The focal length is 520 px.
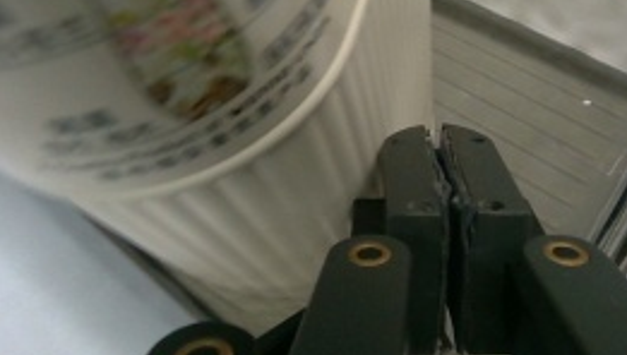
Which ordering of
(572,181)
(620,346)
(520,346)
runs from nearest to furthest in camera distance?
(620,346) → (520,346) → (572,181)

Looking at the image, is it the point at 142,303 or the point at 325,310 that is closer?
the point at 325,310

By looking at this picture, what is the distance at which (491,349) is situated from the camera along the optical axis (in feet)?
0.255

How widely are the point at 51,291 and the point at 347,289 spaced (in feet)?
0.527

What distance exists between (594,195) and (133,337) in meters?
0.158

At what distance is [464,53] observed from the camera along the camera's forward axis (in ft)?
0.652

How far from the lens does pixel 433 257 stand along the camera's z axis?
78mm

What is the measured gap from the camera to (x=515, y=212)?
75 millimetres

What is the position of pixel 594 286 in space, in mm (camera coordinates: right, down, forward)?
(34, 13, 61)

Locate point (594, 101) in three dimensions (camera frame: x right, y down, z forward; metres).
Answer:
(0.103, -0.028, 0.178)

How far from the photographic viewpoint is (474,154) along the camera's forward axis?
0.094m

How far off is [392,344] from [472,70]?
0.525 feet

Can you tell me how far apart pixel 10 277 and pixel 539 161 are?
0.189 metres

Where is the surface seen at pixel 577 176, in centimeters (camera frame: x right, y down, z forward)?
(9.0, 0.0, 16.9)

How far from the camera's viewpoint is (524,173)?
0.568 ft

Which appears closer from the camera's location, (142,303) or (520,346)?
(520,346)

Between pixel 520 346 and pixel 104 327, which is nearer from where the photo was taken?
pixel 520 346

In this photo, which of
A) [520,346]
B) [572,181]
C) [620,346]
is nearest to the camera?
[620,346]

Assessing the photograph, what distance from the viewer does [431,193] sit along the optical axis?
0.084 m

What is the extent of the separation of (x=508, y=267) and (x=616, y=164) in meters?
0.121

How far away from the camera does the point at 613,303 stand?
2.28 inches

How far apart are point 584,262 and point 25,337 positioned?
0.601 feet

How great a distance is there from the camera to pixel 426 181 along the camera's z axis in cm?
8.7
